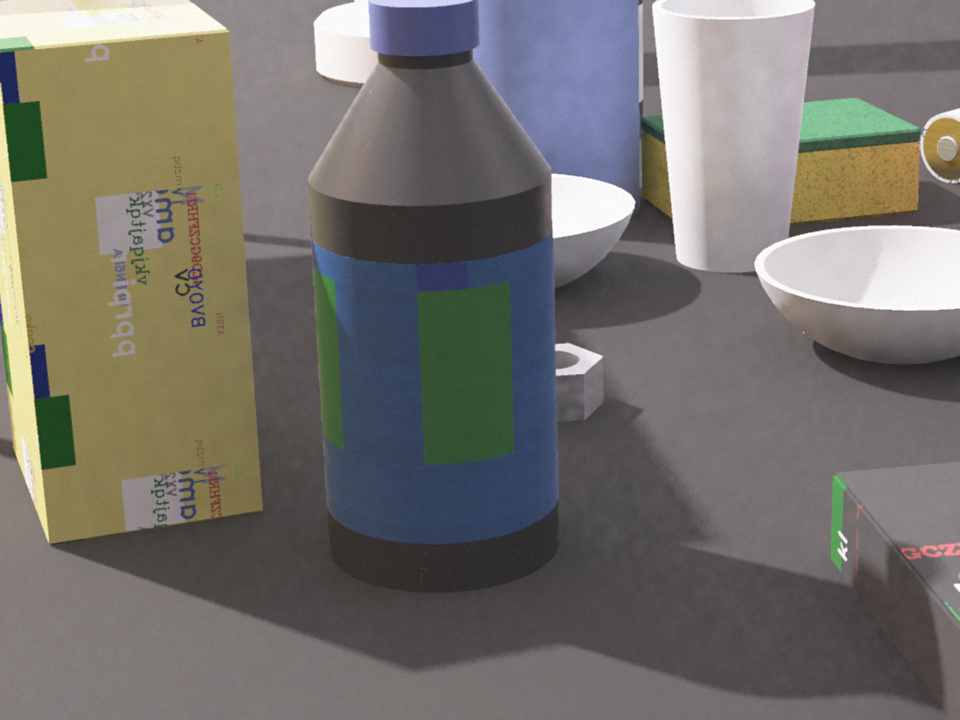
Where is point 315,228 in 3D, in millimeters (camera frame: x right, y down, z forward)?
(-45, -36, 584)

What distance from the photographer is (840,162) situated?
0.934 m

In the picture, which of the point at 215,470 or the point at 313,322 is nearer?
the point at 215,470

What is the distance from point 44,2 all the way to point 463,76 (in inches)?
6.31

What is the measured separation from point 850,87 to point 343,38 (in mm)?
293

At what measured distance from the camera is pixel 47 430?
2.044 ft

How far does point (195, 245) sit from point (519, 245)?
0.345 feet

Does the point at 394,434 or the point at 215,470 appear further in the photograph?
the point at 215,470

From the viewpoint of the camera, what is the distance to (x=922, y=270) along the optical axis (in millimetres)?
817

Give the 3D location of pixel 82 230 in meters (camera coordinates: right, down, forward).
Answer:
(-0.114, -0.037, 0.608)

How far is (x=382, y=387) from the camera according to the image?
57.9cm

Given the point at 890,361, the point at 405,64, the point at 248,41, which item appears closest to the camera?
the point at 405,64

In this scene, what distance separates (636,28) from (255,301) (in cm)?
21.9

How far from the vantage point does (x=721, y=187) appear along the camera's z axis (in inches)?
33.90

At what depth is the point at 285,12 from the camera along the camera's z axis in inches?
58.96

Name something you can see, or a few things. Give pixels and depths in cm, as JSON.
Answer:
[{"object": "bowl", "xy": [875, 280], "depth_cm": 81.8}]

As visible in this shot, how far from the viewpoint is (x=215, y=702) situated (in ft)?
1.768

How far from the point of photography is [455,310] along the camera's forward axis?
56.9 cm
